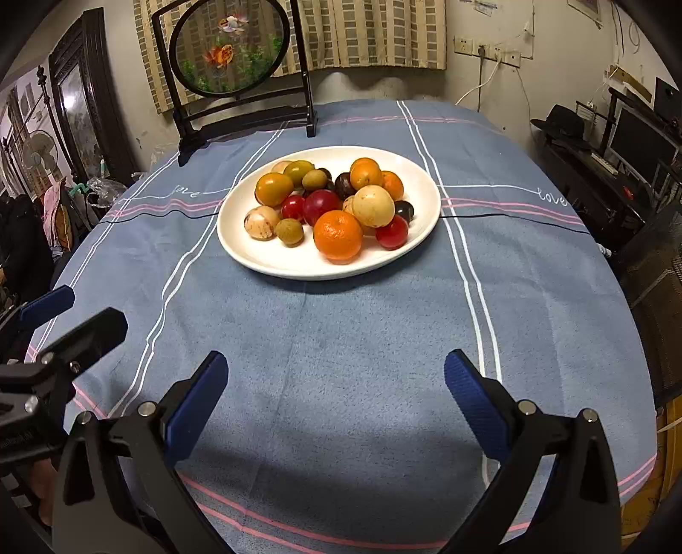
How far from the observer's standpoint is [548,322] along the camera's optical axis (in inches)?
7.01

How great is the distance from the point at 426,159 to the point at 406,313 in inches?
10.86

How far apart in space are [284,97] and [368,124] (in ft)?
2.638

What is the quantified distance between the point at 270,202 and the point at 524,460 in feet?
0.965

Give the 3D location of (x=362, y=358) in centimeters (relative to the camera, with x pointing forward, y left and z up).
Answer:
(19.0, -1.9, -5.9)

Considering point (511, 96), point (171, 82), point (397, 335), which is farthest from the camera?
point (511, 96)

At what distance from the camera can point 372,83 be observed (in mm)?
930

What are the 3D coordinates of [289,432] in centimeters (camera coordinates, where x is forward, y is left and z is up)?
(15.8, 3.4, -10.6)

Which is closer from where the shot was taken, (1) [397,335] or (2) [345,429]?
(2) [345,429]

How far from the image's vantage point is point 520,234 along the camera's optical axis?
9.67 inches

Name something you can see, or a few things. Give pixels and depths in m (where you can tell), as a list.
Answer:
- white plate (251, 252)
- blue cloth (341, 362): 0.190 m
- big orange (338, 234): 0.227 m
- striped curtain (375, 34)
- small red fruit (392, 232): 0.236 m
- tan spotted fruit (261, 222): 0.265 m

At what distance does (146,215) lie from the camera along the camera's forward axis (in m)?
0.368

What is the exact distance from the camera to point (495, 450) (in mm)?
58

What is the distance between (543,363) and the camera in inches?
6.22

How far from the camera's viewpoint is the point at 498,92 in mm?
815

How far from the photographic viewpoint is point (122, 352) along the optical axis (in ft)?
0.678

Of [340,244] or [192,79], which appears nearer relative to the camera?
[340,244]

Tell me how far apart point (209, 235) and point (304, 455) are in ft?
0.933
